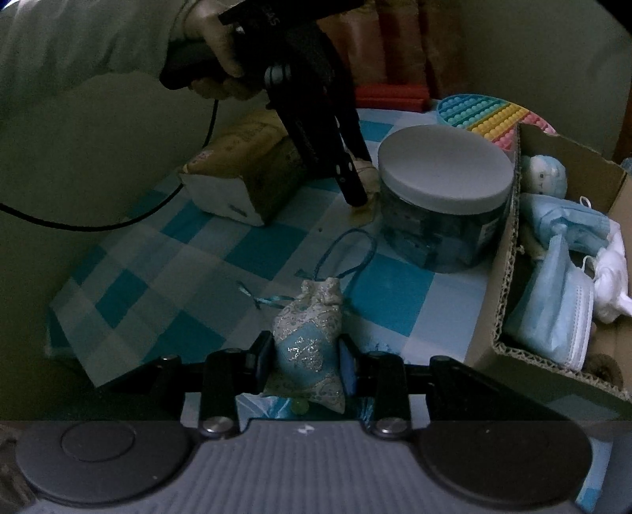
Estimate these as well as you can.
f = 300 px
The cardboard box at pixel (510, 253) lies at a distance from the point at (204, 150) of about 27 centimeters.
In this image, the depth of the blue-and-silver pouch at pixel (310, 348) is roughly 14 centimeters.
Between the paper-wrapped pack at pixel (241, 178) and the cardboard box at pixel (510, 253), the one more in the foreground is the cardboard box.
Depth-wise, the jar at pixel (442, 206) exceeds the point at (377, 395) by 8 centimeters.
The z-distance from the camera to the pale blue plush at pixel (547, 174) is 17 centimeters.
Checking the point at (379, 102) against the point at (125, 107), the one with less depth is the point at (125, 107).
